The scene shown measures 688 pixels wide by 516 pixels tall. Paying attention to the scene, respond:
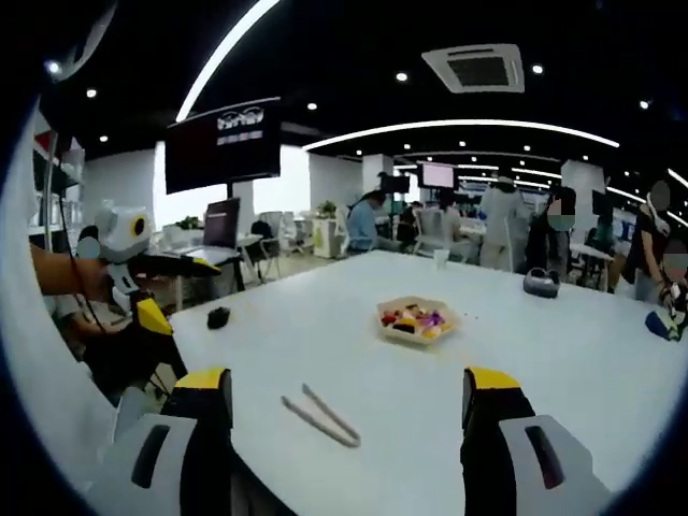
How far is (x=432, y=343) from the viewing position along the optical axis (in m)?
0.143

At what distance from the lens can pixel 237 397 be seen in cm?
11.0
